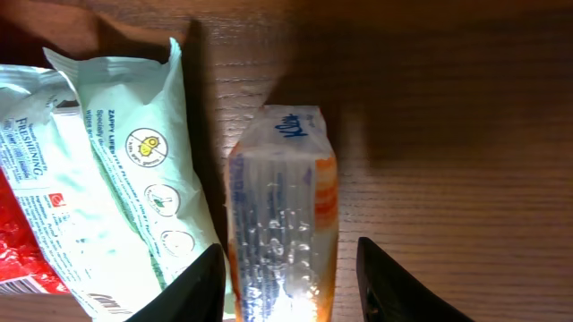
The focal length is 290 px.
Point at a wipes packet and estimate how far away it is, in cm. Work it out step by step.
Pixel: (281, 165)
Edge pixels: (228, 214), (336, 212)
Apparent span = √((336 − 228)² + (214 − 212)²) = 108 px
Real span ≈ 2.6 cm
Depth = focal length × real span ÷ apparent span = 290 × 2.6 ÷ 108 = 7.0 cm
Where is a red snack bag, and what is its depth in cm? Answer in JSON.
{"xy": [29, 276], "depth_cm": 12.5}
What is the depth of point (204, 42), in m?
0.11
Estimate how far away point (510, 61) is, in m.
0.10
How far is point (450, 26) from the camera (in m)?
0.10
